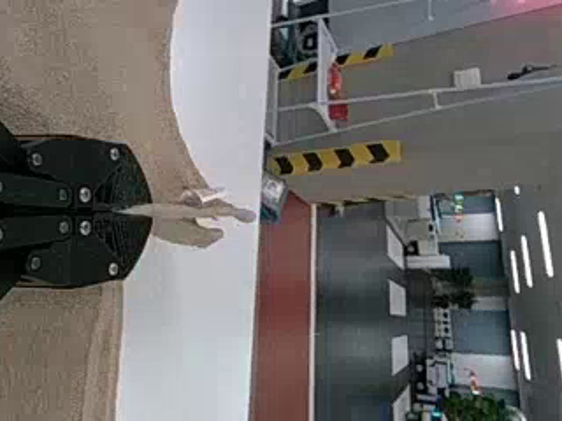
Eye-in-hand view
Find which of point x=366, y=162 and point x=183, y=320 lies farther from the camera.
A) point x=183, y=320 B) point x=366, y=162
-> B
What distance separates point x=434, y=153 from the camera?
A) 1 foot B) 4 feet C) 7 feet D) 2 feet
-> C
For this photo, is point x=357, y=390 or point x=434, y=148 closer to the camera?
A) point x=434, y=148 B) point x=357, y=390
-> A
